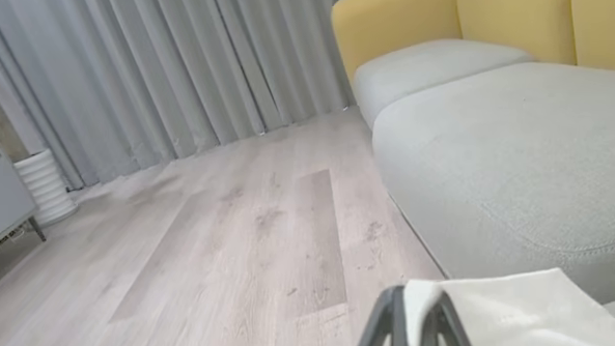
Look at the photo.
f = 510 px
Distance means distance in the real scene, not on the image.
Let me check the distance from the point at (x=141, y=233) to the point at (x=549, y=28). 178.7cm
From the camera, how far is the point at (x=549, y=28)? 159.0cm
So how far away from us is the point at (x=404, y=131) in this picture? 123.0cm
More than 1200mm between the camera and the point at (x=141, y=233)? Yes
